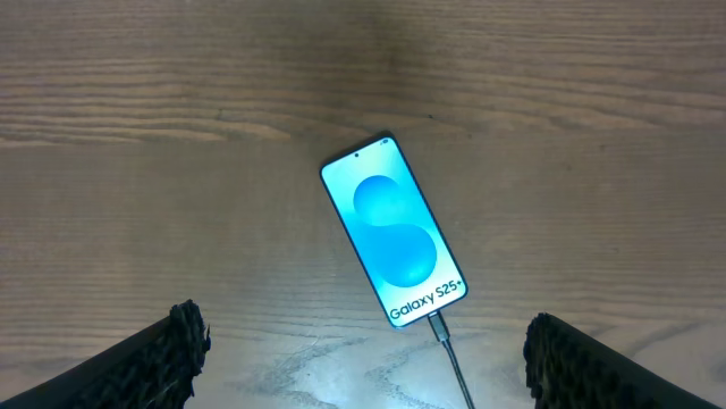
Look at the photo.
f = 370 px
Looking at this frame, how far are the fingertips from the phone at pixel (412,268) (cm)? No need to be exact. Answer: 23
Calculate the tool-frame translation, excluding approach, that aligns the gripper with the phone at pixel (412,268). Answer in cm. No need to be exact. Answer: right: 4, then down: 12
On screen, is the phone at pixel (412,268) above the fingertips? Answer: yes
